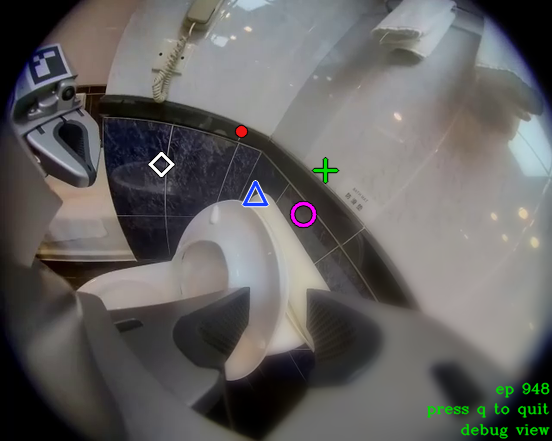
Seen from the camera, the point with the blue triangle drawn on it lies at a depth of 53 centimetres.
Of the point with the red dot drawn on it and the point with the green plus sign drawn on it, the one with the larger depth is the point with the red dot drawn on it.
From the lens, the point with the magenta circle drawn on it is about 35 centimetres away.
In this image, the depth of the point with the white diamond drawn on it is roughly 34 centimetres.
